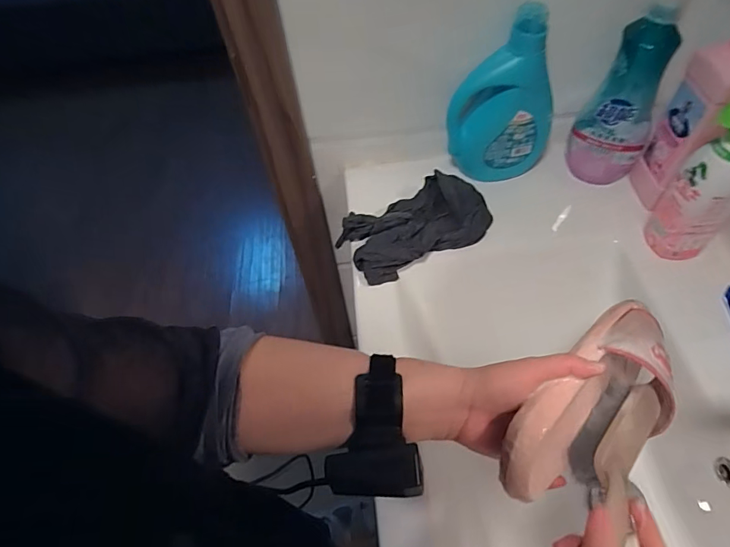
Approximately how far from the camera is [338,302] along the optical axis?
3.178ft

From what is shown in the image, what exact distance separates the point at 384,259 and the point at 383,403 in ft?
0.850

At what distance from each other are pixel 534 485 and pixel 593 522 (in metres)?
0.048

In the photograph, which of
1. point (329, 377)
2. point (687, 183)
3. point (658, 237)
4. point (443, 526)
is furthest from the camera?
point (658, 237)

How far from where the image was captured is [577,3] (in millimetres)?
577

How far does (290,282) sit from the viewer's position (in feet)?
5.818

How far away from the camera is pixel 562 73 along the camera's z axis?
639 mm

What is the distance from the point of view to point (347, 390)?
1.121ft

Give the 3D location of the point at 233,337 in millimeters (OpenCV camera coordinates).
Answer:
(-98, 49, 349)

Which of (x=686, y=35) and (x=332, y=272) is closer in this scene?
(x=686, y=35)

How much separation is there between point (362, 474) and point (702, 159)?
0.500m

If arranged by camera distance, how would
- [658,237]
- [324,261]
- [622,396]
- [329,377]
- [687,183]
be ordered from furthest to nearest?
[324,261]
[658,237]
[687,183]
[622,396]
[329,377]

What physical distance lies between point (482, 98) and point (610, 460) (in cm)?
45.4

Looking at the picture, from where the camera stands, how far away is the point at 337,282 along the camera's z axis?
93.5 centimetres

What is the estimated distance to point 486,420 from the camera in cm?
34.8

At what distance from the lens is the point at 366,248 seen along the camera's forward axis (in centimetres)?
58.0

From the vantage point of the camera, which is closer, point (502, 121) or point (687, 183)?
point (687, 183)

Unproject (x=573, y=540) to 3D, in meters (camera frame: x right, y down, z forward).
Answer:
(0.147, 0.189, 0.305)

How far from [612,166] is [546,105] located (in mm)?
157

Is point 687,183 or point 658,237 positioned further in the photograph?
point 658,237

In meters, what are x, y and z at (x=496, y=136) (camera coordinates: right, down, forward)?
(0.183, -0.191, 0.611)

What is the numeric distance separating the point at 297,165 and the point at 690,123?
0.541 meters

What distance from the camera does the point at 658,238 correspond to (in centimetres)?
55.9
